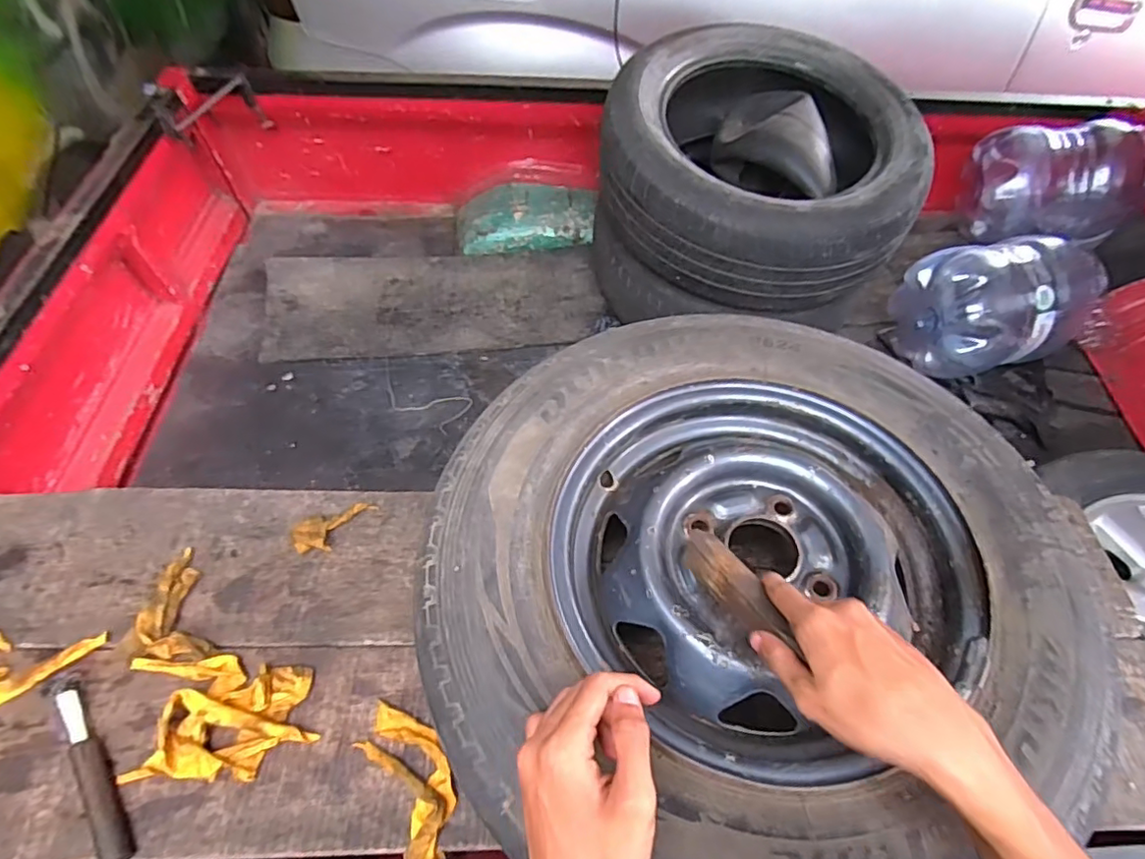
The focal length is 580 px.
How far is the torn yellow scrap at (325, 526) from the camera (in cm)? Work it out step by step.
Endpoints: (291, 530), (371, 507)
Physical span ≈ 8.9 cm
Span in pixels = √((371 − 291)² + (530 − 507)²) = 83 px
Distance from the camera = focal length × physical span ÷ span in pixels = 580 × 8.9 ÷ 83 = 62.2 cm
